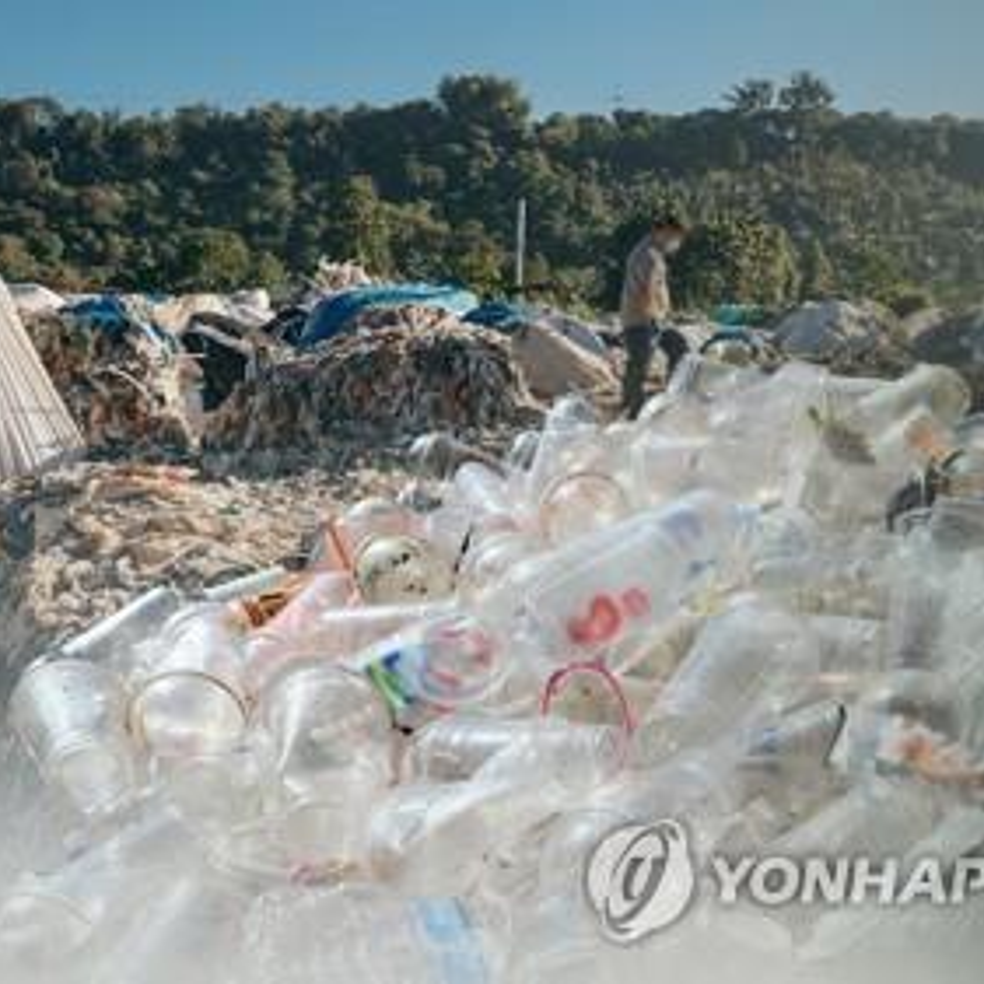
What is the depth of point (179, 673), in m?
2.82
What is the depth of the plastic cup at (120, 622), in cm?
365.2
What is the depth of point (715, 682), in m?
2.62
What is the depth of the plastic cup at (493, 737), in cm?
257.4
